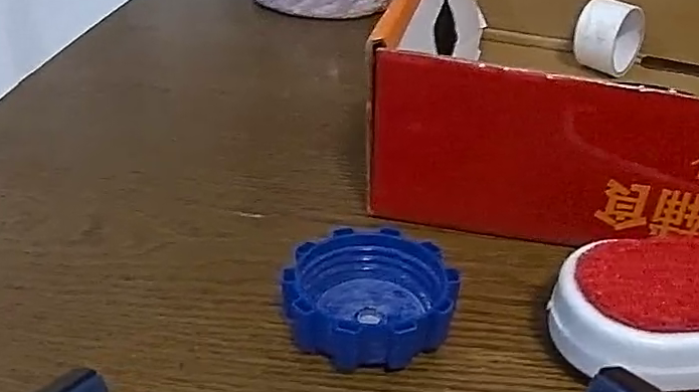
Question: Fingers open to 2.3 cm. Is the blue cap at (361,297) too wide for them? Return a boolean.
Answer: True

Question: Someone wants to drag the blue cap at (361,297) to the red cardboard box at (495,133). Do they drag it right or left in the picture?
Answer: Right.

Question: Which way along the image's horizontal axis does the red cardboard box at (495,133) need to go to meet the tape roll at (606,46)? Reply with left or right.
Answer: Right.

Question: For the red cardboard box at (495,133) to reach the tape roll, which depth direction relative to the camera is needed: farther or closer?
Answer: Farther.

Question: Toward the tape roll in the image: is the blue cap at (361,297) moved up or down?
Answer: Up.

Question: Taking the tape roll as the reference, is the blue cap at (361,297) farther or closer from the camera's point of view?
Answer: Closer.

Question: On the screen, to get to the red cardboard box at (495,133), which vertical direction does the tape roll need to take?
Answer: Down.

